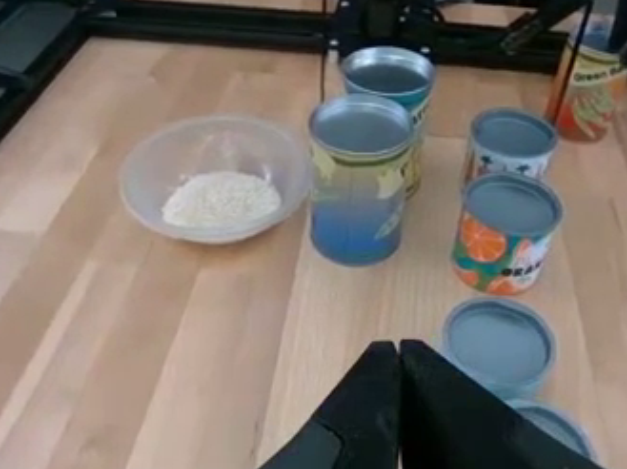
I'm curious how wide the orange-labelled can at (x=589, y=84) is.
[1] 4.8 centimeters
[2] 6.8 centimeters
[2]
Order the silver-topped can at (x=387, y=71) and the orange-labelled can at (x=589, y=84) by distance to the camera: which is closest?
[1] the orange-labelled can
[2] the silver-topped can
[2]
